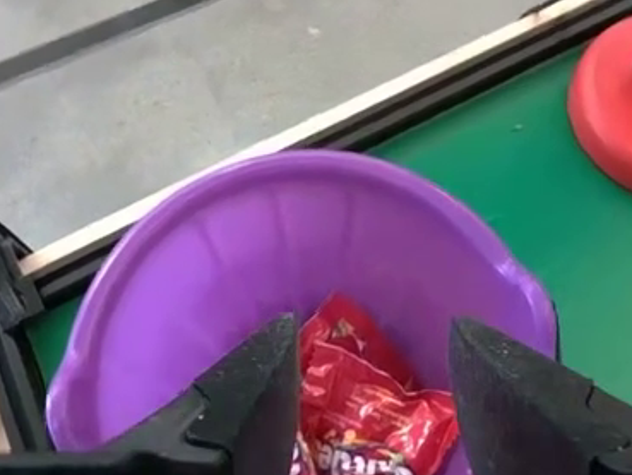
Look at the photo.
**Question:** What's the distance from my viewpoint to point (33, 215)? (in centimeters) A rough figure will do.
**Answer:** Roughly 131 cm.

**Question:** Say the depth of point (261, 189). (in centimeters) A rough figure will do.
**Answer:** 23 cm or so.

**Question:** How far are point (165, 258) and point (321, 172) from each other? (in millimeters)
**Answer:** I get 71 mm.

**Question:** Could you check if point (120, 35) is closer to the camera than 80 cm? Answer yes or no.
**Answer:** No

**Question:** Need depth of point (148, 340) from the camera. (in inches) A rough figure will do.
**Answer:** That's 9 in.

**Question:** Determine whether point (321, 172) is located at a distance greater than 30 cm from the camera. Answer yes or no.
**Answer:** No

